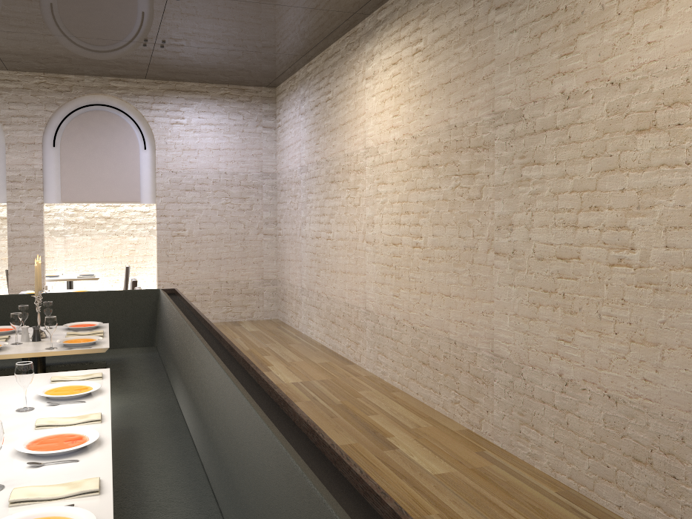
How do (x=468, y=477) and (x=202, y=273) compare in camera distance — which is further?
(x=202, y=273)

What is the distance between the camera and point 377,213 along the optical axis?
6928 mm

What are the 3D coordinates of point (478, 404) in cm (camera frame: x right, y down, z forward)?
(102, 112, 514)

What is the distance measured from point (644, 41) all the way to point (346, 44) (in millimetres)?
4691

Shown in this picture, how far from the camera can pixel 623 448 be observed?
12.2 feet

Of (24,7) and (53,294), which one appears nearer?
(53,294)

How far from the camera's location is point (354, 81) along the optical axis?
7.44m

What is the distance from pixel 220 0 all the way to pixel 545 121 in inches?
148

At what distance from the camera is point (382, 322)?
6.88 meters

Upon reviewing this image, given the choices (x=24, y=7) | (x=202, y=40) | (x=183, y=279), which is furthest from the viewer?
(x=183, y=279)

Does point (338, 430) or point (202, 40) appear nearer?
point (338, 430)

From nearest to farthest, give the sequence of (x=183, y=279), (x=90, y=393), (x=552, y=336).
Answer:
(x=90, y=393), (x=552, y=336), (x=183, y=279)

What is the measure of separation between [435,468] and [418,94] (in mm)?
3257

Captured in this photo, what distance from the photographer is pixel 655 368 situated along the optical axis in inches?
137

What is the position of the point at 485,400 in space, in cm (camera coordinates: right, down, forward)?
(106, 107, 504)

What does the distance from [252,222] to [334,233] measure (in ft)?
9.78

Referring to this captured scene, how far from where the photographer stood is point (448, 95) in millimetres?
5435

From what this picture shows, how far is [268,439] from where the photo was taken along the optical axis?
6.98 feet

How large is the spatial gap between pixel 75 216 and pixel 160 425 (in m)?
8.32

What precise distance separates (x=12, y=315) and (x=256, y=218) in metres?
6.20

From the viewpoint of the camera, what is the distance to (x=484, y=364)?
16.5 feet

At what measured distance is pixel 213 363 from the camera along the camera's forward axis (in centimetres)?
322

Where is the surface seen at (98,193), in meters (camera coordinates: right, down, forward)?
(-3.82, -1.02, 10.06)
